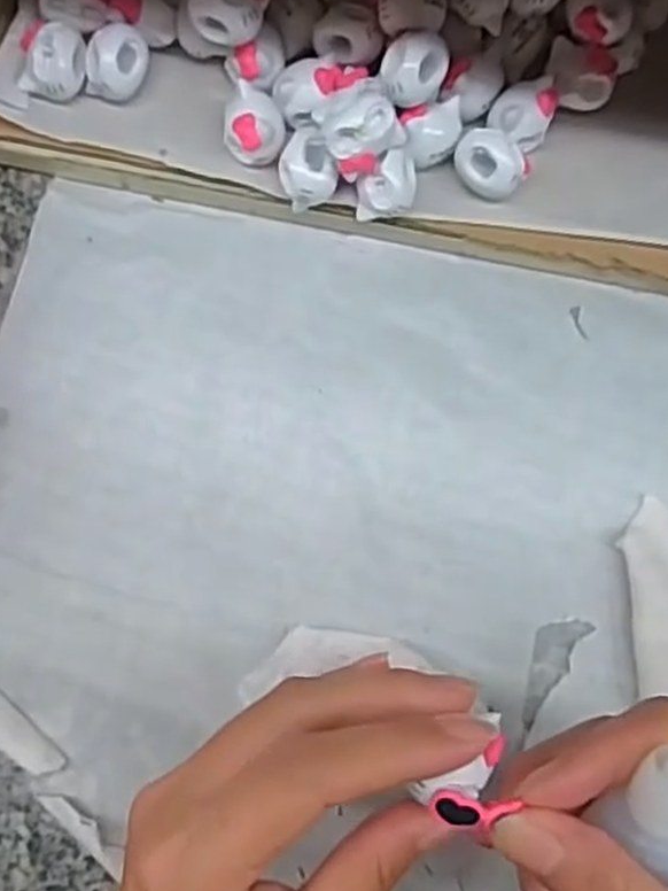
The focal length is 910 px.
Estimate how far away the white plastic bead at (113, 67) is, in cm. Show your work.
Edges: (117, 22), (117, 103)
True span ≈ 2.9 cm
Span in pixels = 103 − 22 = 81 px
Depth = focal length × true span ÷ span in pixels = 910 × 2.9 ÷ 81 = 32.6 cm
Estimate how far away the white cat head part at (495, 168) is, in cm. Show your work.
Edges: (453, 164), (527, 164)
True span ≈ 2.6 cm
Span in pixels = 527 − 453 = 74 px
Depth = focal length × true span ÷ span in pixels = 910 × 2.6 ÷ 74 = 32.0 cm
